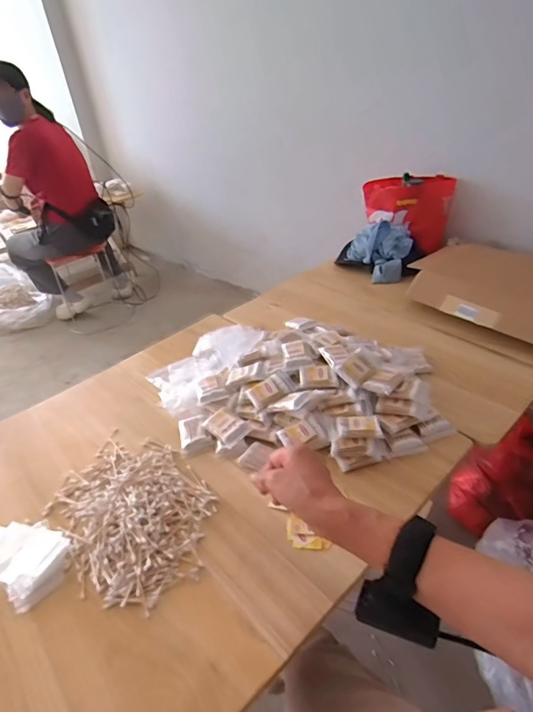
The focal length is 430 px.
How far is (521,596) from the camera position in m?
0.304

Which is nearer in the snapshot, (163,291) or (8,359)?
(8,359)

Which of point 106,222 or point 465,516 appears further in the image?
point 106,222

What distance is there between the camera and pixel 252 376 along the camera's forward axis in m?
0.889

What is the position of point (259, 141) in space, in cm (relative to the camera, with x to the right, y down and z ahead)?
(-3.2, -100.0, 202.9)

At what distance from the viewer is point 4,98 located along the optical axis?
5.564ft

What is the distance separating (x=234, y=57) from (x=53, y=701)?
86.16 inches

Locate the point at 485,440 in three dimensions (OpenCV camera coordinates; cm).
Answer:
(37.9, 14.6, 75.3)

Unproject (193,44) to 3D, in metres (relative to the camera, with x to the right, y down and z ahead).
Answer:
(-0.350, -1.492, 2.084)

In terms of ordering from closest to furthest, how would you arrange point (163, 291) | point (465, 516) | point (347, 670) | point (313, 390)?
1. point (347, 670)
2. point (313, 390)
3. point (465, 516)
4. point (163, 291)

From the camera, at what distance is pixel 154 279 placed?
2.479 metres

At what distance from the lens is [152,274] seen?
98.08 inches

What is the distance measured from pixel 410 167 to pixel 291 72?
2.237 ft

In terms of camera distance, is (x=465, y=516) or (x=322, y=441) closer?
(x=322, y=441)

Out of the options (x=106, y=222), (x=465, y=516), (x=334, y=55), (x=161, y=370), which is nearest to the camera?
(x=161, y=370)

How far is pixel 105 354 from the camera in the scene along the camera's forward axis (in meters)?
2.169

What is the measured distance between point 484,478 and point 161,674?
0.939 metres

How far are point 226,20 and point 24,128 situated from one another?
3.091 ft

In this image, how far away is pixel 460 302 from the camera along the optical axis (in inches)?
41.19

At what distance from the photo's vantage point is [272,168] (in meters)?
2.059

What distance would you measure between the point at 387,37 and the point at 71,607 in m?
1.578

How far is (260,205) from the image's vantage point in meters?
2.255

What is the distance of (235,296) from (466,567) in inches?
80.01
